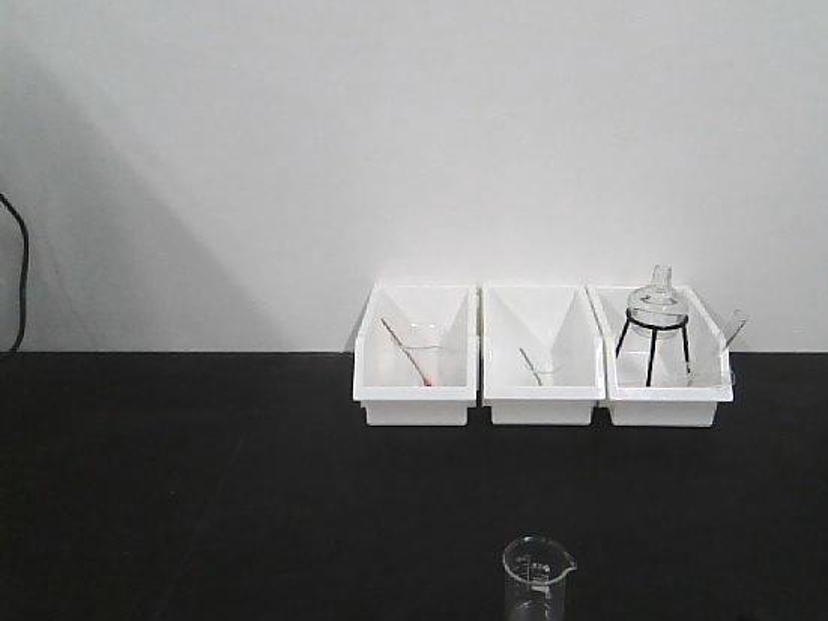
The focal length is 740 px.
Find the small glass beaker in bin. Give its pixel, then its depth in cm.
(420, 337), 111.7 cm
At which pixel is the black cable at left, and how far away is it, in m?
(24, 256), 1.076 m
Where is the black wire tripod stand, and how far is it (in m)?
(676, 325), 1.047 m
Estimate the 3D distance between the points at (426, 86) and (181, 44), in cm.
32.5
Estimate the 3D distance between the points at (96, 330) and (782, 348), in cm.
106.6
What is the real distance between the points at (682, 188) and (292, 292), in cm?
58.9
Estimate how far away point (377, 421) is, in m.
0.957
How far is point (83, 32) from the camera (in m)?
0.958
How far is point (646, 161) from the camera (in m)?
1.033
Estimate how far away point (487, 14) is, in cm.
95.7
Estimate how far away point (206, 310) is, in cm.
112.9
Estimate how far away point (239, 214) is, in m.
1.064
